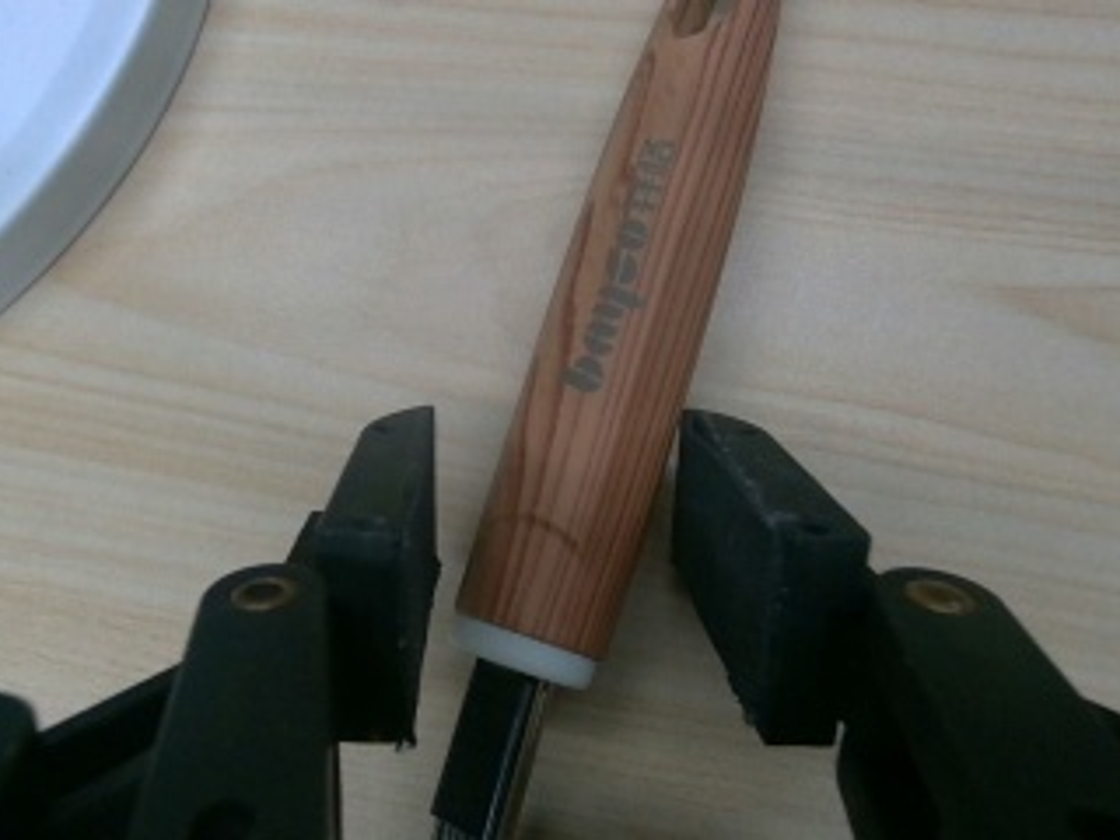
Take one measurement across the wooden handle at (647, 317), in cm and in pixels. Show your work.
Real span ≈ 2.0 cm
Edge pixels: (559, 291), (700, 334)
Span in pixels = √((700 − 559)² + (334 − 291)²) = 147 px
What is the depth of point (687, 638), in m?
0.111
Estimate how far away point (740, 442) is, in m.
0.085
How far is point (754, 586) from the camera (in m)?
0.074
